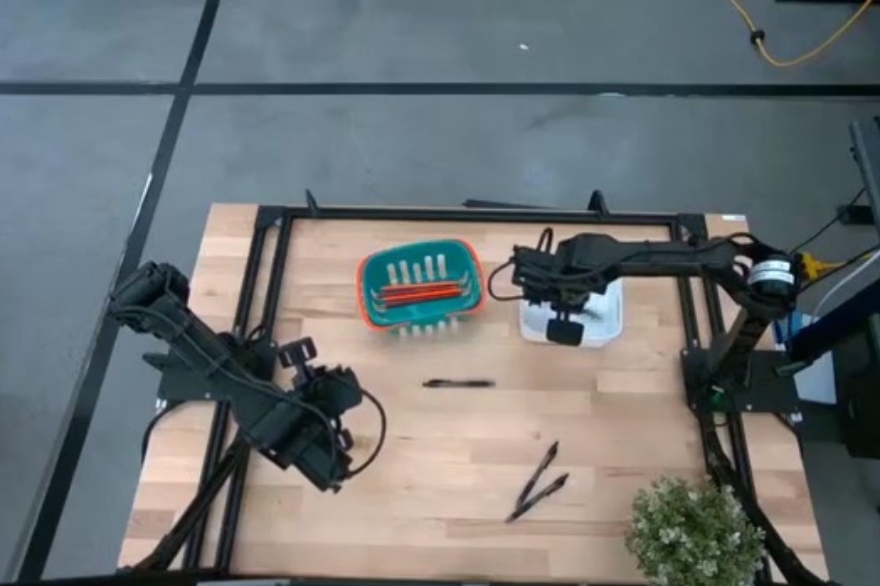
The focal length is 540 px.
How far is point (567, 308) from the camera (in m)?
0.960
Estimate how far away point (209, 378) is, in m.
0.625
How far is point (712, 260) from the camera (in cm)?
69.0
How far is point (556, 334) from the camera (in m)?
0.948
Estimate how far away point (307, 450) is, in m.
0.677
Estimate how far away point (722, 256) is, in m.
0.690
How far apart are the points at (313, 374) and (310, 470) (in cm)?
16.0
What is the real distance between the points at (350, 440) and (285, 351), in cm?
16.5
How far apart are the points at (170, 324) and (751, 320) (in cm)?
77.4
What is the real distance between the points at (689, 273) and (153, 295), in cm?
70.1
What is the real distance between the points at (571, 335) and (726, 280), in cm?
30.3
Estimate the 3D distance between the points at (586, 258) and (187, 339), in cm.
53.6
